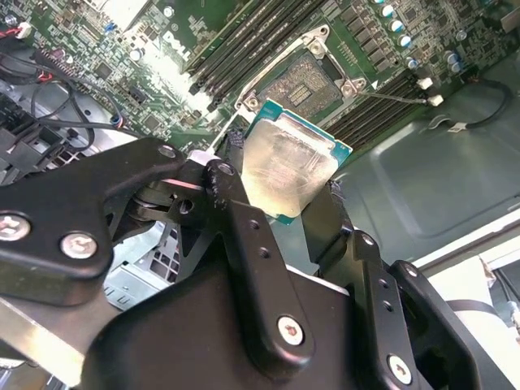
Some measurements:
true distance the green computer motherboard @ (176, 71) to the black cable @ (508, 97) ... 26 centimeters
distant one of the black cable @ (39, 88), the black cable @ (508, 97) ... the black cable @ (39, 88)
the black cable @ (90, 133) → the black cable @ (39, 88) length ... 5 centimeters
